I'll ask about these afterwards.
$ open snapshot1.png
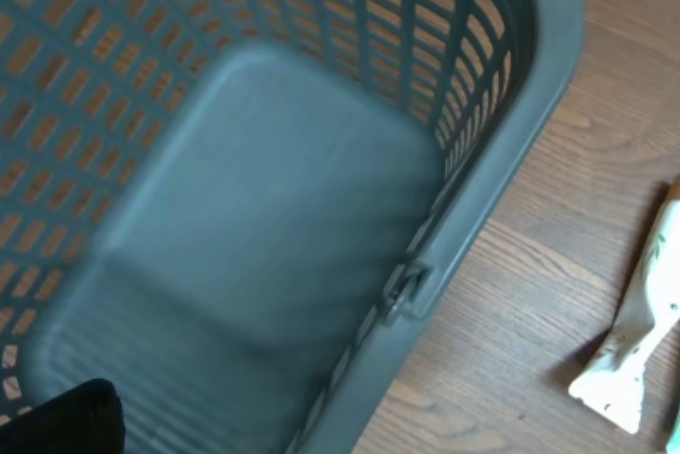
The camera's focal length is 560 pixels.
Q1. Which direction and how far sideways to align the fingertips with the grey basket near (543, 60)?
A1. Roughly 0.048 m to the right for the grey basket near (543, 60).

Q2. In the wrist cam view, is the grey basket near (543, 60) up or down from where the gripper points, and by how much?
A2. Target offset 0.036 m up.

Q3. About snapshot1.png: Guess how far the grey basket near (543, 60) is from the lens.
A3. The camera is 0.194 m from the grey basket near (543, 60).

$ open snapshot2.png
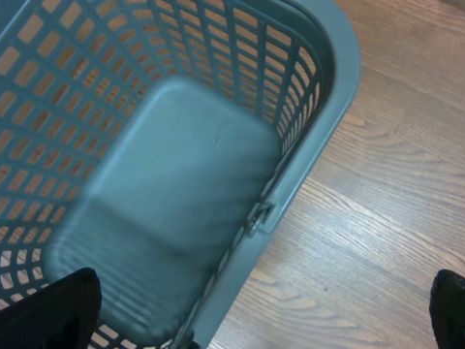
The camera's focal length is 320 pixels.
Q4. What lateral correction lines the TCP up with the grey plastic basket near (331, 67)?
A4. Best guess: 0.050 m to the right.

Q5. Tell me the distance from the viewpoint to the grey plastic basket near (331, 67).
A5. 0.222 m, roughly.

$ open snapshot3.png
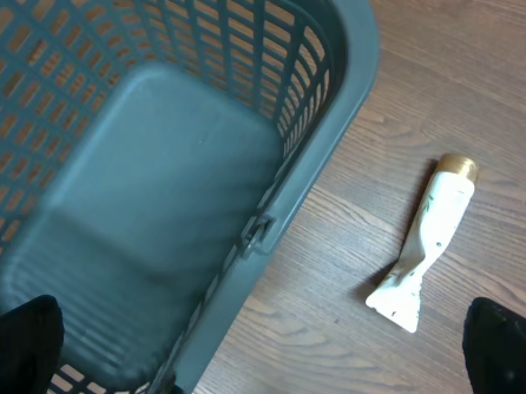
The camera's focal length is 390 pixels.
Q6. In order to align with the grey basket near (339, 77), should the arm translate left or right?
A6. My answer: right.

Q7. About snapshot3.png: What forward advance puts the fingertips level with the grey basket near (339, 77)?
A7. Around 0.156 m to go.

